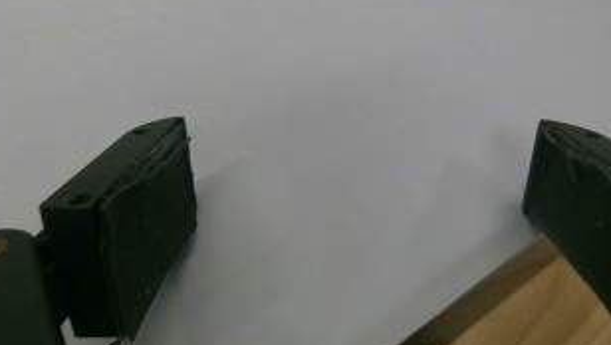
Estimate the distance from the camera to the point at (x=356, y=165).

about 11.1 centimeters

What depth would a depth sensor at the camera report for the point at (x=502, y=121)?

about 11.6 centimeters

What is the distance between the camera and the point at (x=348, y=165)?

about 11.1 centimeters

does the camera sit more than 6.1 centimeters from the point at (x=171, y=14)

yes

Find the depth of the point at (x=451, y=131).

about 11.5 centimeters

